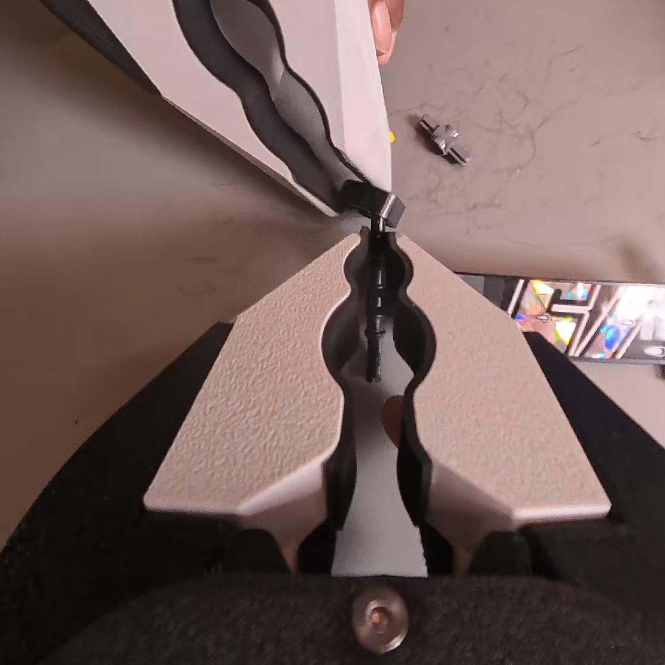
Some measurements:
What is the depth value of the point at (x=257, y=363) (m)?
Roughly 0.090 m from the viewpoint.
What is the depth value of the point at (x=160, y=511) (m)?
Roughly 0.069 m from the viewpoint.
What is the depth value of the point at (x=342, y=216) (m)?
Roughly 0.172 m from the viewpoint.
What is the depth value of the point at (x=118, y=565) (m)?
Roughly 0.064 m from the viewpoint.
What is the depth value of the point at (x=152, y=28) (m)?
Roughly 0.127 m from the viewpoint.
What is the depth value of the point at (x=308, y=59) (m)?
Roughly 0.121 m from the viewpoint.
